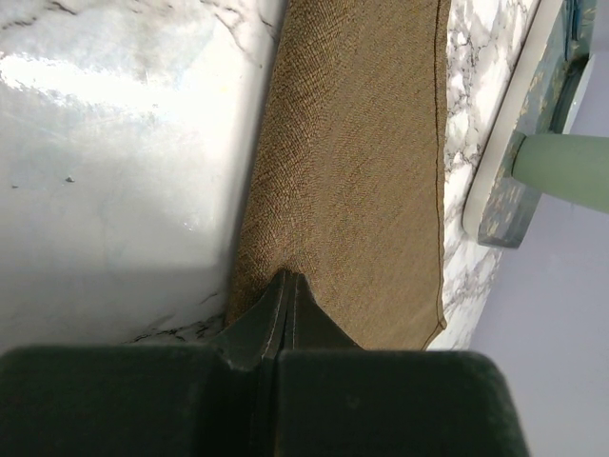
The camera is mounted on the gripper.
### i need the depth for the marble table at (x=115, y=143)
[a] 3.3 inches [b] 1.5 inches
a

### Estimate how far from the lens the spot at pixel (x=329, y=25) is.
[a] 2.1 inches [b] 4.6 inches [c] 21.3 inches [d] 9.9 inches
b

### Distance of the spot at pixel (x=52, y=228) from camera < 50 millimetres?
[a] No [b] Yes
a

